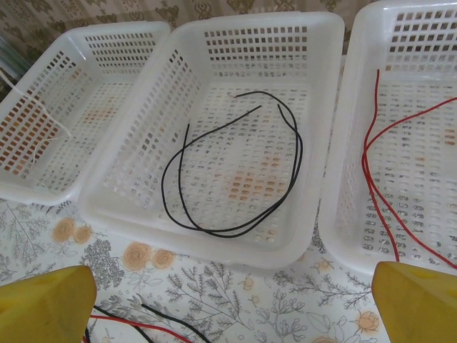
> gap between jaw tips and the white perforated plastic basket located at (402, 38)? [centimeters] Format: JSON
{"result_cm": 42.7}
